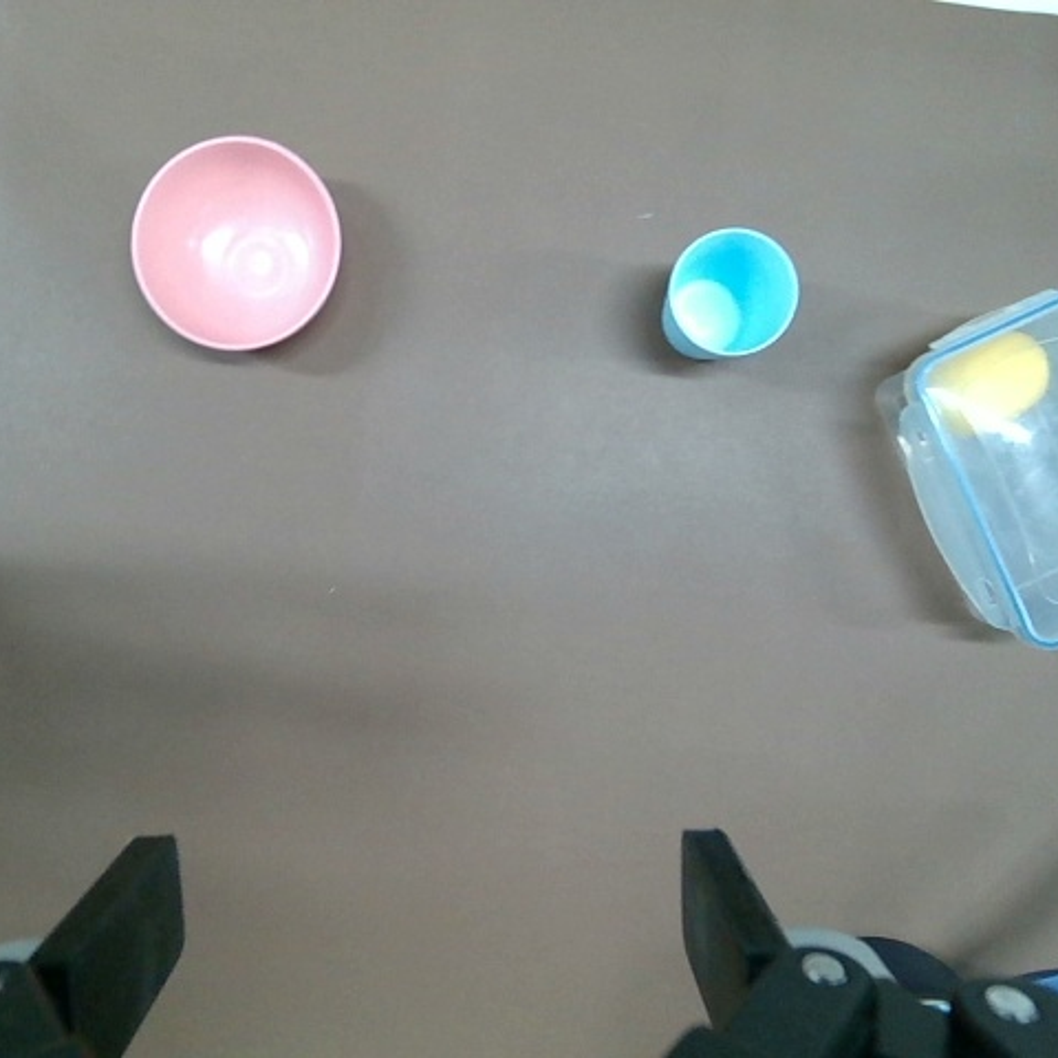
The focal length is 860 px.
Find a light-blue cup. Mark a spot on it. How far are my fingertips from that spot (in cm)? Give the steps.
Where the fingertips would meet: pixel (433, 843), depth: about 16.4 cm
Light-blue cup: pixel (732, 292), depth: about 57.8 cm
Ahead = object depth - fingertip depth = 57.8 - 16.4 = 41.4 cm
Right of the fingertips: about 17.6 cm
Down from the fingertips: about -22.3 cm
Distance = sqrt(ahead^2 + right^2 + down^2) = sqrt(41.4^2 + 17.6^2 + (-22.3)^2) = 50.2 cm
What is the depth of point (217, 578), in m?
0.61
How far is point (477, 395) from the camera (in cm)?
59.7
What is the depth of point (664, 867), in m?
0.61
